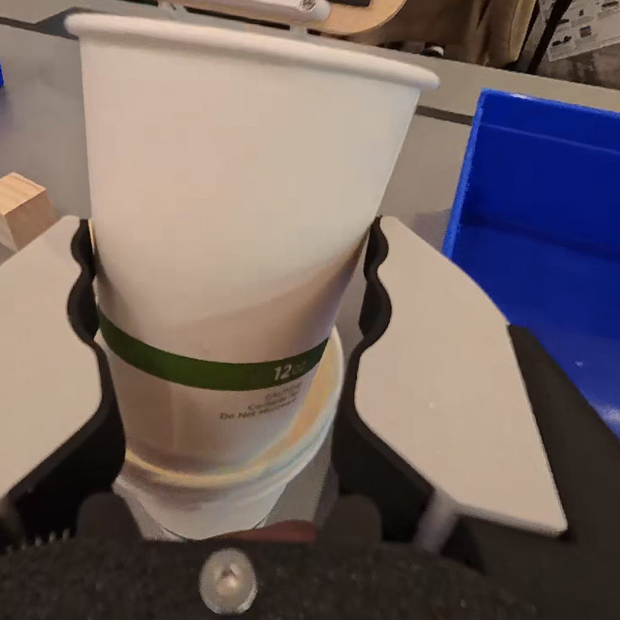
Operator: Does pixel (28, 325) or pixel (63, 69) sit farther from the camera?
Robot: Pixel (63, 69)
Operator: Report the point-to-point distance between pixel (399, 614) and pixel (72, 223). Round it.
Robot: 10 centimetres
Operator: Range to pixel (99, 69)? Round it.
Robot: 8 centimetres
